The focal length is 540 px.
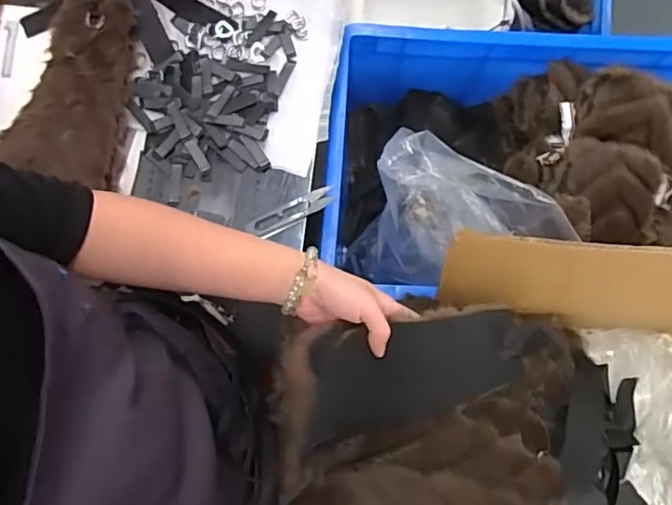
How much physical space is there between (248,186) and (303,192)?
0.202ft

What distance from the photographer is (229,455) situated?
1.633 feet

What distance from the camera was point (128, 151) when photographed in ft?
1.963

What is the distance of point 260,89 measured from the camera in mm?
610

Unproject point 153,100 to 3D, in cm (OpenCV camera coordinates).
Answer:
(-20.2, -16.9, 59.8)

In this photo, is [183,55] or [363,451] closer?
[363,451]

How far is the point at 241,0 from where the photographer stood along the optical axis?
0.635 metres

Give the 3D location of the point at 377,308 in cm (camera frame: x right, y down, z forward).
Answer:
(3.6, 4.8, 46.3)

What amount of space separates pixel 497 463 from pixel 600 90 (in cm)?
45.2

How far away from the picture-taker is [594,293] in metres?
0.577

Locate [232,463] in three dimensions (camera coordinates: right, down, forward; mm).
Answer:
(-96, 196, 499)

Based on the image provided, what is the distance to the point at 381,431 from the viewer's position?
0.498 metres

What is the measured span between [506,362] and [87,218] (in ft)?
1.265

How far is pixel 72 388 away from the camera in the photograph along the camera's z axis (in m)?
0.297

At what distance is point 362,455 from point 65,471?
0.928ft

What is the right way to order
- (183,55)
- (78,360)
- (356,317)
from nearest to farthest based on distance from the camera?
(78,360) < (356,317) < (183,55)

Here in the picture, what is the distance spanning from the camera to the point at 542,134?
72.1cm

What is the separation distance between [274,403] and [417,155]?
0.314 m

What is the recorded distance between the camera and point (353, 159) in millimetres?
804

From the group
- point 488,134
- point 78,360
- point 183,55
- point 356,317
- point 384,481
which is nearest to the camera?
point 78,360

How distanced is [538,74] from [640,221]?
0.275 meters

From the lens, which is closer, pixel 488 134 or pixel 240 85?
pixel 240 85

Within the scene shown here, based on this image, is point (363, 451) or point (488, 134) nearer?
point (363, 451)
